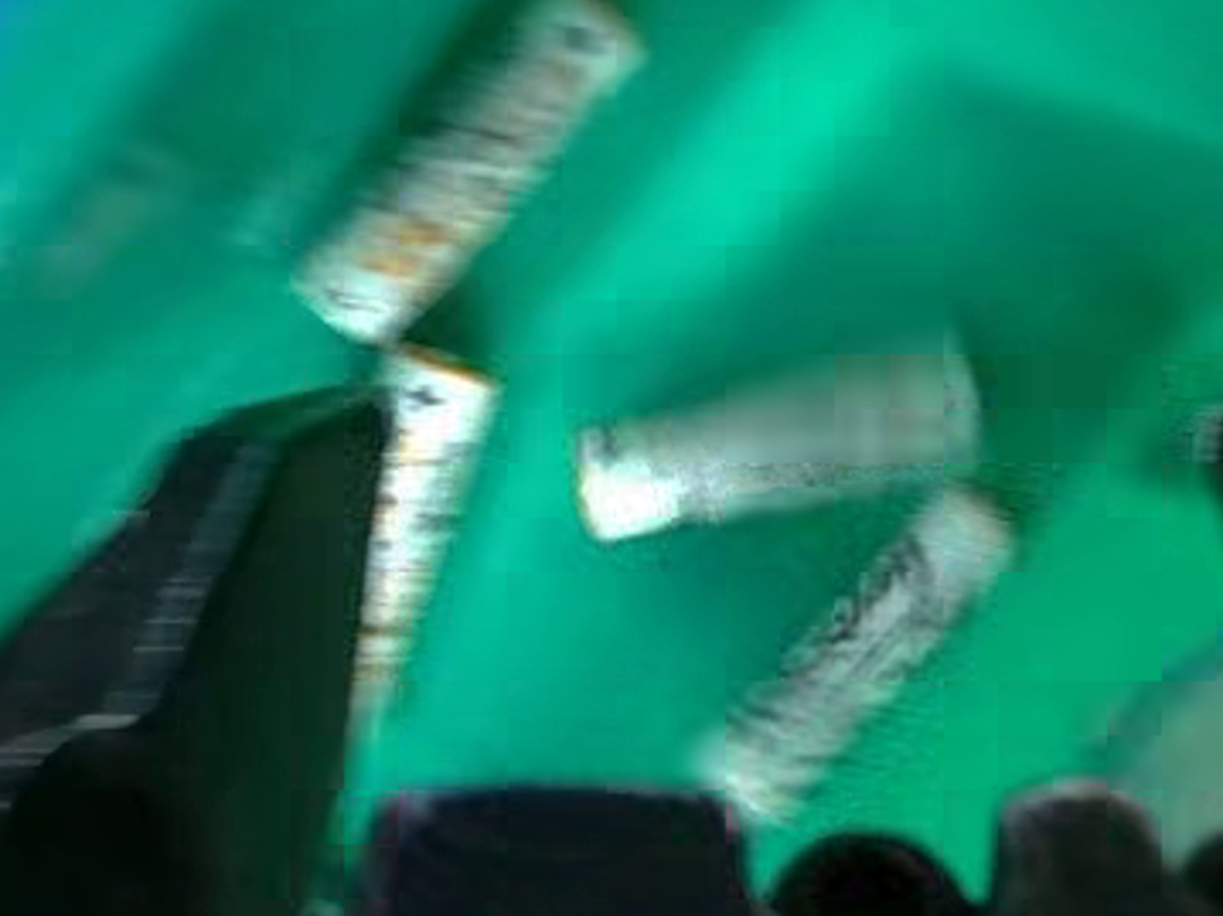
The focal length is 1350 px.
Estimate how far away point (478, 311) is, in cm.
18.3
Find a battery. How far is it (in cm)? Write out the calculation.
Position in the image: (509, 110)
Edges: (333, 326), (601, 4)
Span in the image = sqrt((601 - 333)^2 + (326 - 4)^2) = 419 px
True span ≈ 5.3 cm
Depth = focal length * true span / span in the image = 1350 * 5.3 / 419 = 17.1 cm
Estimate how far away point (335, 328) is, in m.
0.171
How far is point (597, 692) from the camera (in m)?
0.192
